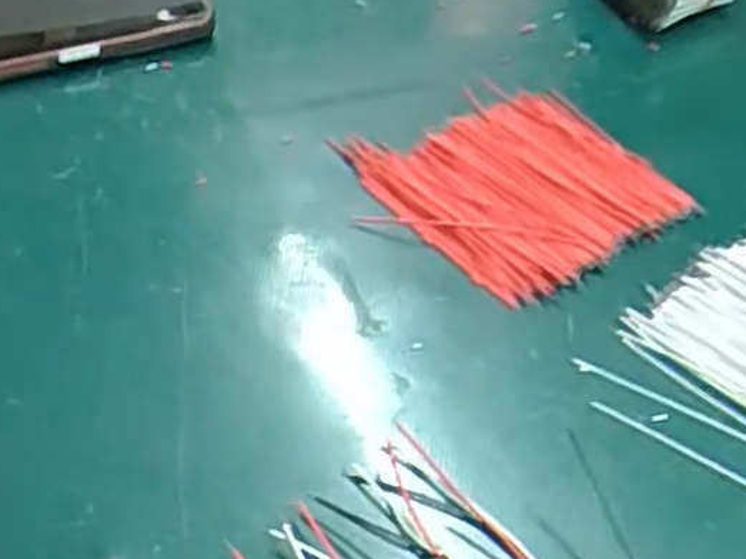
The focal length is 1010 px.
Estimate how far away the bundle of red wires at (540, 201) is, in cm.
39.3
